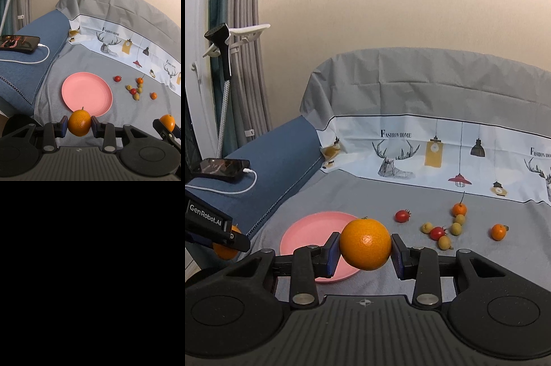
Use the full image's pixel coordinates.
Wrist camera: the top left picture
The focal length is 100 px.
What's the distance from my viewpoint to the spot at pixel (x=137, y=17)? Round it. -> approximately 20 inches
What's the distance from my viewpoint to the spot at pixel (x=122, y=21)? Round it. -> approximately 22 inches
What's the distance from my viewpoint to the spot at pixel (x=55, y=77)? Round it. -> approximately 15 inches
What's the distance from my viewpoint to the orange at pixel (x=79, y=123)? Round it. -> approximately 5 inches
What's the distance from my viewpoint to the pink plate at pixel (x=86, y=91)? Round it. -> approximately 16 inches
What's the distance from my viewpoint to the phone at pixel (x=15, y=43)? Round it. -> approximately 9 inches
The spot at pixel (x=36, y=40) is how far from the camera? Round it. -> approximately 10 inches
